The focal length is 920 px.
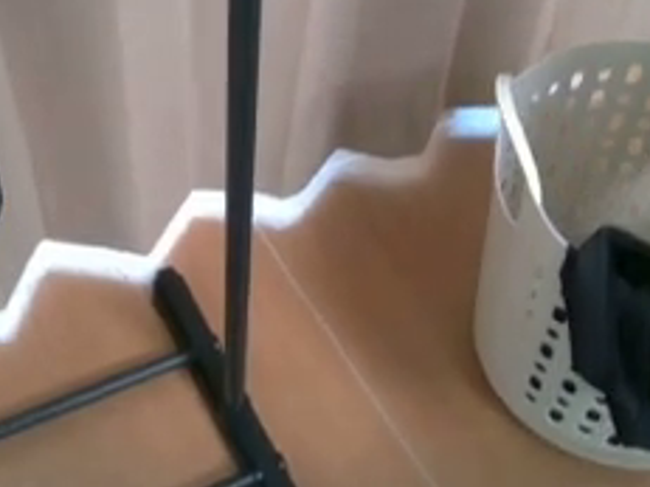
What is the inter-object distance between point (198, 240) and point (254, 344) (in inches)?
6.70

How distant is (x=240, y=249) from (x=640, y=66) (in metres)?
0.527

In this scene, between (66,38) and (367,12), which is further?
(367,12)

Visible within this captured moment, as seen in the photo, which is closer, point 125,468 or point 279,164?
point 125,468

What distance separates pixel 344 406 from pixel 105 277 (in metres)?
0.334

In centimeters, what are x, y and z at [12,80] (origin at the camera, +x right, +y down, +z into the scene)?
(-31.6, -16.7, 90.9)

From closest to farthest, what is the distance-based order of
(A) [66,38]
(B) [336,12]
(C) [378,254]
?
(A) [66,38] → (B) [336,12] → (C) [378,254]

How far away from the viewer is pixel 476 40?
1.192m

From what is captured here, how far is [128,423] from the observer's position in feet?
3.323

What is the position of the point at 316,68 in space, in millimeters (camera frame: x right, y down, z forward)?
(-10, -204, 1057)

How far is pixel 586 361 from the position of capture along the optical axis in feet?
2.520

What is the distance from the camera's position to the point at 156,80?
958 millimetres

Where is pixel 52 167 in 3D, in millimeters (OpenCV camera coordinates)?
(-304, -86, 1008)

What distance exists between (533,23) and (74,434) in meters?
0.768

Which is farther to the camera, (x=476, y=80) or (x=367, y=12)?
(x=476, y=80)

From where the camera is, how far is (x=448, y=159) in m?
1.329

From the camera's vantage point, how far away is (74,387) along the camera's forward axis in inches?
40.73

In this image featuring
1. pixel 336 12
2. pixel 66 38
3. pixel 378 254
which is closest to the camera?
pixel 66 38

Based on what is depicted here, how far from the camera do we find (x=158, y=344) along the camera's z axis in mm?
1080

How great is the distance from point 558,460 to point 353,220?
397 mm

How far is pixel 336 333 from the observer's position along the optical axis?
111.6 centimetres

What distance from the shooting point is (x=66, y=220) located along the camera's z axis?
1.075 m

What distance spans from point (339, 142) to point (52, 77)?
431mm
